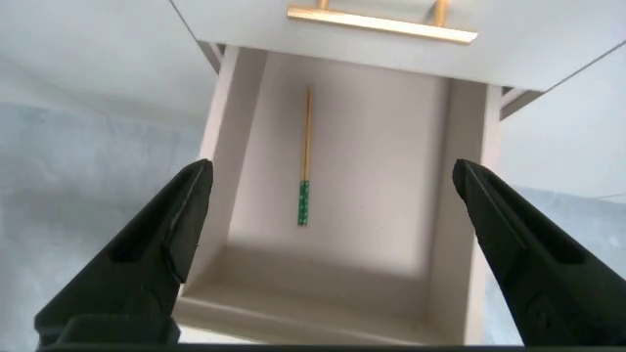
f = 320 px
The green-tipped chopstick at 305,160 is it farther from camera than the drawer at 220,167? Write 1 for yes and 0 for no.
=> 1
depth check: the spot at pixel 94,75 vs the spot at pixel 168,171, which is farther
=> The spot at pixel 168,171
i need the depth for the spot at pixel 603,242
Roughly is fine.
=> About 82 cm
